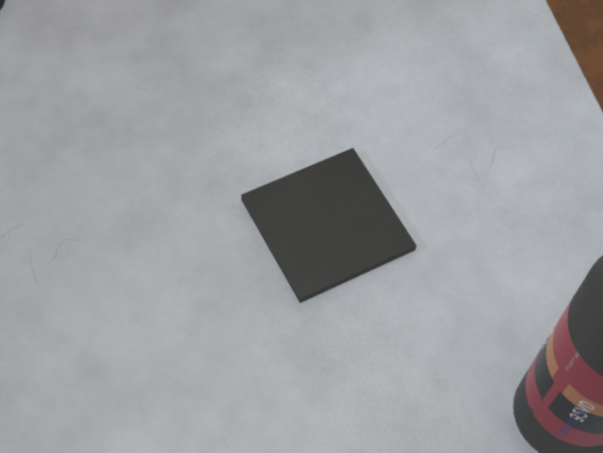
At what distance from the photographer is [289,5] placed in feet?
2.992

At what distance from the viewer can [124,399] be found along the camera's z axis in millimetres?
721

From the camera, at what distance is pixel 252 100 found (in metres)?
0.857

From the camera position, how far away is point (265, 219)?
79.0 centimetres

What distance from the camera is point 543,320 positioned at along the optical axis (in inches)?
30.06

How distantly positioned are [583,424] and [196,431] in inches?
10.48

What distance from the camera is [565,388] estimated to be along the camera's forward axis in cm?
62.3

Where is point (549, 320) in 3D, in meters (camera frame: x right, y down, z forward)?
(0.190, 0.072, 0.764)

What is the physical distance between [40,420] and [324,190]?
0.280 m

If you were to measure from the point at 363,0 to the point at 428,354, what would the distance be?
1.149 feet

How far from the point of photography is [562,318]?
2.011ft

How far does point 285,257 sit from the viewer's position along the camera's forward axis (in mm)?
774

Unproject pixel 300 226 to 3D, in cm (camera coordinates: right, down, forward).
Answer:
(-0.1, 0.0, 78.8)

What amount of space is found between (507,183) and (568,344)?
250 millimetres

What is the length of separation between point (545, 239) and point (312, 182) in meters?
0.192

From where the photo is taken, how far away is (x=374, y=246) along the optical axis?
78.1 cm

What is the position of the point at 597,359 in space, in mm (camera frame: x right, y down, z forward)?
(170, 76, 572)

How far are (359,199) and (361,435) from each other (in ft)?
0.631
